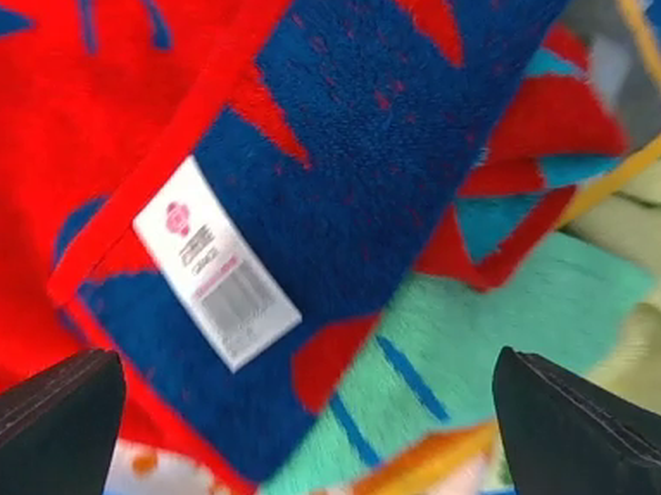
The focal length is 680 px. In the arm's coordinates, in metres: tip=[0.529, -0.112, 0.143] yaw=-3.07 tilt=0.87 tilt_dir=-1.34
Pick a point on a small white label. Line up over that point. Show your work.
Small white label: at (240, 309)
Where the gripper would land: (316, 343)
Offset right in the picture ≈ -0.018 m
Offset up in the picture ≈ 0.009 m
Picture right, in the arm's axes = (cos(yaw), sin(yaw)) = (cos(-3.07), sin(-3.07)) = (-0.997, -0.072)
Picture up, in the arm's axes = (-sin(yaw), cos(yaw)) = (0.072, -0.997)
Move = offset right × picture right + offset up × picture up = -0.018 × (-0.997, -0.072) + 0.009 × (0.072, -0.997) = (0.019, -0.008) m
New position = tip + move = (0.529, -0.112) + (0.019, -0.008) = (0.548, -0.120) m
Length of the move = √(0.019² + (-0.008)²) = 0.021 m
Lined up before the move (within 0.02 m)? 0.021 ≥ 0.02, so no
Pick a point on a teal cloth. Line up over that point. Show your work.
Teal cloth: at (418, 378)
Where the gripper would land: (316, 343)
Offset right in the picture ≈ 0.025 m
Offset up in the picture ≈ -0.011 m
Picture right, in the arm's axes = (cos(yaw), sin(yaw)) = (cos(-3.07), sin(-3.07)) = (-0.997, -0.072)
Picture up, in the arm's axes = (-sin(yaw), cos(yaw)) = (0.072, -0.997)
Move = offset right × picture right + offset up × picture up = 0.025 × (-0.997, -0.072) + (-0.011) × (0.072, -0.997) = (-0.026, 0.009) m
New position = tip + move = (0.529, -0.112) + (-0.026, 0.009) = (0.503, -0.103) m
Length of the move = √((-0.026)² + 0.009²) = 0.028 m
Lined up before the move (within 0.02 m)? 0.028 ≥ 0.02, so no
